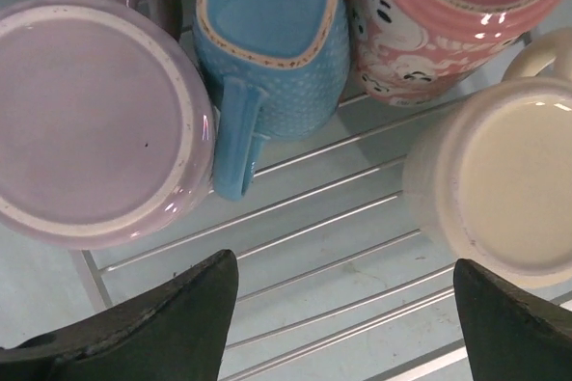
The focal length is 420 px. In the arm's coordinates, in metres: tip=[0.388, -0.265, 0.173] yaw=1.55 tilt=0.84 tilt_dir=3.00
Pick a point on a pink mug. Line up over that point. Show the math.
Pink mug: pixel (448, 39)
Spot straight below the gripper: (316, 231)
Offset right in the picture ≈ 0.043 m
Offset up in the picture ≈ 0.087 m
Picture right, in the arm's axes = (cos(yaw), sin(yaw)) = (cos(1.55), sin(1.55)) = (0.021, 1.000)
Picture up, in the arm's axes = (-sin(yaw), cos(yaw)) = (-1.000, 0.021)
Move = offset right × picture right + offset up × picture up = 0.043 × (0.021, 1.000) + 0.087 × (-1.000, 0.021) = (-0.086, 0.045) m
Goal = tip + move = (0.388, -0.265) + (-0.086, 0.045) = (0.302, -0.220) m
Distance to move = √((-0.086)² + 0.045²) = 0.097 m
Lined up already (within 0.02 m)? 0.097 ≥ 0.02, so no
